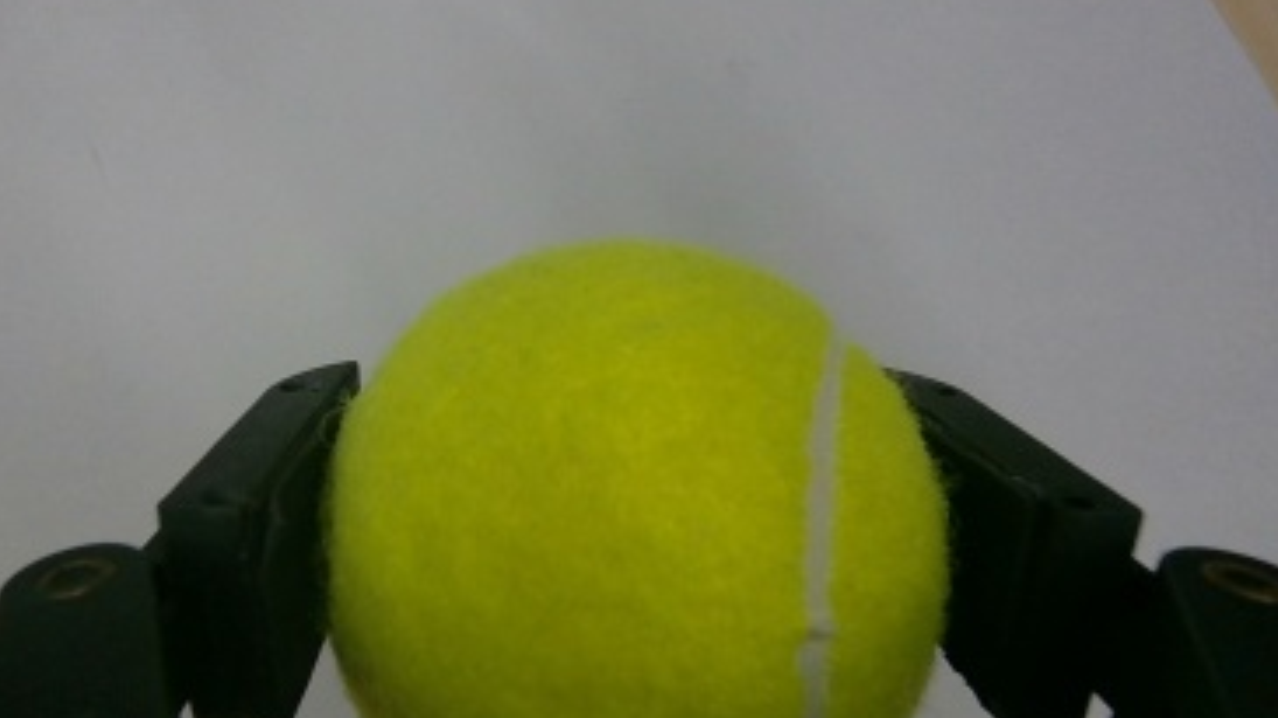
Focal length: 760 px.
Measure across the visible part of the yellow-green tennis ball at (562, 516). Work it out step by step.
True size ≈ 5.8 cm
Opposite edges: (330, 516), (943, 516)
Apparent size = 943 - 330 = 613 px
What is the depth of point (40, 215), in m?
0.174
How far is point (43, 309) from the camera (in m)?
0.171
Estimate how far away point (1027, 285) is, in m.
0.202
